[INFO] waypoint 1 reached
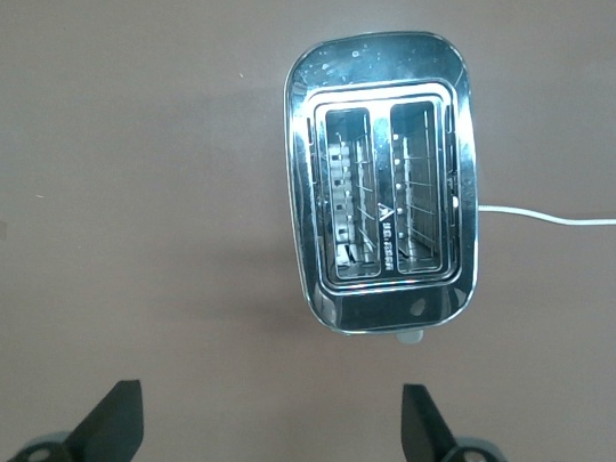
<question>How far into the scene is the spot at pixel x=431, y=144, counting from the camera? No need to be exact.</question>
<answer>Roughly 37 cm.</answer>
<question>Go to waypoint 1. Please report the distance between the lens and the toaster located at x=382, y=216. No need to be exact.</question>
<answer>Somewhere near 37 cm.</answer>
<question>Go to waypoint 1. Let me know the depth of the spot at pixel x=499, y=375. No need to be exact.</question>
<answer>That's 58 cm.</answer>
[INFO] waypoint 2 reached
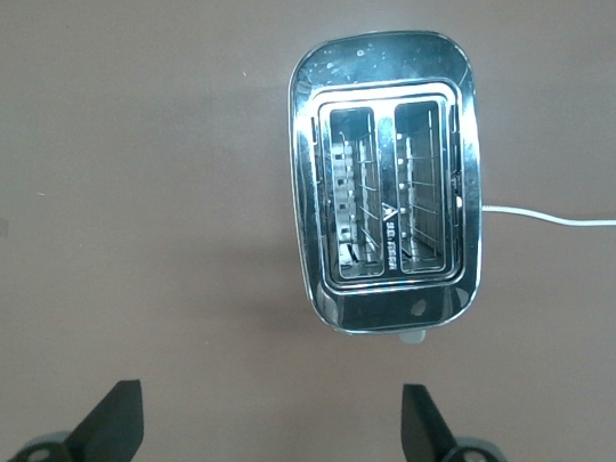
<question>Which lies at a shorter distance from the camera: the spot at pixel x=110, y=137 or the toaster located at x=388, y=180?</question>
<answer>Closer: the toaster located at x=388, y=180</answer>
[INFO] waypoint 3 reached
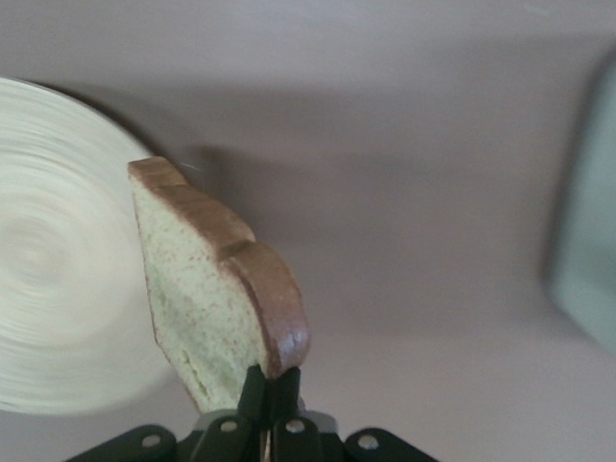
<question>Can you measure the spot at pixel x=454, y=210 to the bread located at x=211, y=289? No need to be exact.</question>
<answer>Roughly 29 cm.</answer>
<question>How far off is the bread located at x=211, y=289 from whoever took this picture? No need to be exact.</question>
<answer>The bread located at x=211, y=289 sits about 16 cm away.</answer>
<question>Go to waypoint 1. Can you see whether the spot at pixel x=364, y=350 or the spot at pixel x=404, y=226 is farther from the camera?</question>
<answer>Probably the spot at pixel x=364, y=350.</answer>
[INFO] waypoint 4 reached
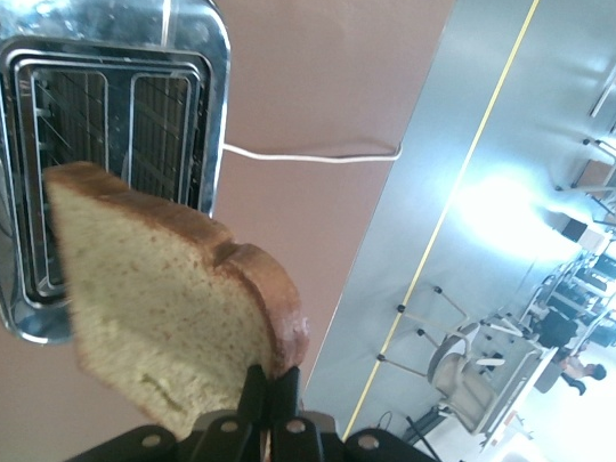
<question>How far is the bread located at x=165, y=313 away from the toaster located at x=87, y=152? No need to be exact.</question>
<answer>About 16 cm, straight-line.</answer>
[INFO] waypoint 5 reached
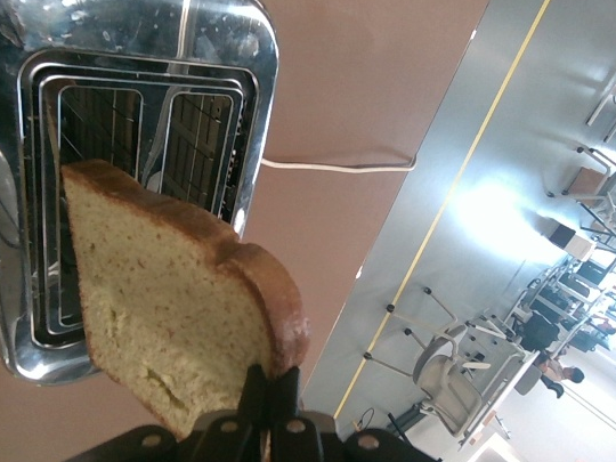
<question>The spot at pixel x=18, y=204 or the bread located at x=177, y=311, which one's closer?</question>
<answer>The bread located at x=177, y=311 is closer.</answer>
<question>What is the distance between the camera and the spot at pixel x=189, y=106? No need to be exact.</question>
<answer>Close to 27 cm.</answer>
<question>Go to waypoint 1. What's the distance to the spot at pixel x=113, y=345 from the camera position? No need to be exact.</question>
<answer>Somewhere near 57 cm.</answer>
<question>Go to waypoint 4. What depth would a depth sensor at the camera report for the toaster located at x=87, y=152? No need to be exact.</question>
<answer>28 cm from the camera.</answer>
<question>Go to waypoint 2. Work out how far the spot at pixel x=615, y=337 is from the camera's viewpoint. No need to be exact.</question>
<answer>Roughly 57 cm from the viewpoint.</answer>
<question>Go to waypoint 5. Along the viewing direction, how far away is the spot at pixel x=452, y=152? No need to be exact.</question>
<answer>The camera is 276 cm from the spot at pixel x=452, y=152.</answer>
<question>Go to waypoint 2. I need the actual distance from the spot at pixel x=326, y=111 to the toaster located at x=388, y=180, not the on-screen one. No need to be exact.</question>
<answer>I'd say 8 cm.</answer>
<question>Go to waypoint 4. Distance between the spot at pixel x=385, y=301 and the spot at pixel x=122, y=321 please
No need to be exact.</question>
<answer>Around 311 cm, point to point.</answer>
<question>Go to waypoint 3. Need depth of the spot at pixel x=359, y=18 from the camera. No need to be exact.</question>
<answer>Approximately 33 cm.</answer>
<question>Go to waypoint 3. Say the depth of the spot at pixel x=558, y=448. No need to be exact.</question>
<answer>52 cm, roughly.</answer>
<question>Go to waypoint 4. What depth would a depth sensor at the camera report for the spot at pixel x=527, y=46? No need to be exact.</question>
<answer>The camera is 276 cm from the spot at pixel x=527, y=46.</answer>
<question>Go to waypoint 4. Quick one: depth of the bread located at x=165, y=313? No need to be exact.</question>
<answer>It's roughly 18 cm from the lens.</answer>
